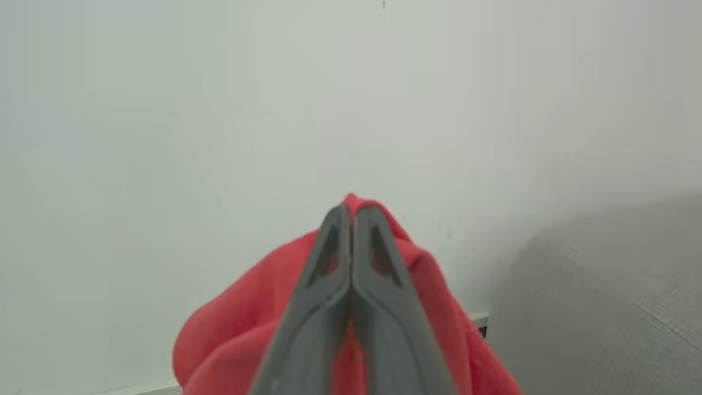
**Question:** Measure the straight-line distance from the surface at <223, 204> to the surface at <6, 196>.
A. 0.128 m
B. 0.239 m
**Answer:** B

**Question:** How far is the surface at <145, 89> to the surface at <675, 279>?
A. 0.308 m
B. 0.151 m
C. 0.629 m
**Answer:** C

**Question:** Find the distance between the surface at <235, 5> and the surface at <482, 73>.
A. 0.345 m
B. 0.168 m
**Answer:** A

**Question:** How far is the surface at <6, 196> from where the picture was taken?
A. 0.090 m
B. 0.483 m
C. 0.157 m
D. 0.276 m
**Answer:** B

